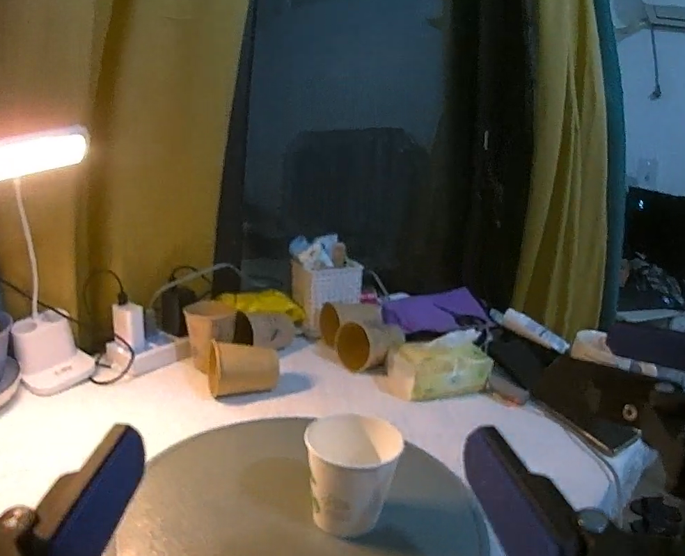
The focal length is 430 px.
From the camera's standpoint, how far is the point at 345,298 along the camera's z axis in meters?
0.717

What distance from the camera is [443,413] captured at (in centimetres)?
49.7

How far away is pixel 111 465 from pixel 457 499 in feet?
1.118

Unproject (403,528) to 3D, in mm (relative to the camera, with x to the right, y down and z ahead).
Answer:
(54, 203, 305)

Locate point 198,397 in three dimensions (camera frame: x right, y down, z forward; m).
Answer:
(-0.176, 0.146, 0.488)

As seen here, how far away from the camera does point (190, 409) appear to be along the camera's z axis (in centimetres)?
46.0

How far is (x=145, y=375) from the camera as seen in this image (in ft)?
1.713

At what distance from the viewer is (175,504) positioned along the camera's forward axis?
0.303m

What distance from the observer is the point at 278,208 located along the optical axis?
0.861m

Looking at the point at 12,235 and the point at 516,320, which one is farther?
the point at 516,320

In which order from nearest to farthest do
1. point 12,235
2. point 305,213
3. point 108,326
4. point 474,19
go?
point 12,235, point 108,326, point 305,213, point 474,19

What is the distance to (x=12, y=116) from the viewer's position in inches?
14.74

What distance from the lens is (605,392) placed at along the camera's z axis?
0.413ft

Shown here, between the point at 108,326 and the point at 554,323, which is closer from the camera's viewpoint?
the point at 108,326

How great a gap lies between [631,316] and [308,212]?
106.4cm

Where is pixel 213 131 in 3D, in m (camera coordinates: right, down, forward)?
(-0.185, -0.220, 0.585)

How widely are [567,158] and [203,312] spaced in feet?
3.556

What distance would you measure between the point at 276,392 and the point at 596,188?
1112mm

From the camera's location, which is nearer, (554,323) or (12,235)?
(12,235)

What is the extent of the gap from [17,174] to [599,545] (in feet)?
1.587

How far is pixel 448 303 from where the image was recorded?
2.638 feet

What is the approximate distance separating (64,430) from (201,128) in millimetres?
445

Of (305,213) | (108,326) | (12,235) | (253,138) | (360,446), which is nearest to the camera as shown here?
(360,446)
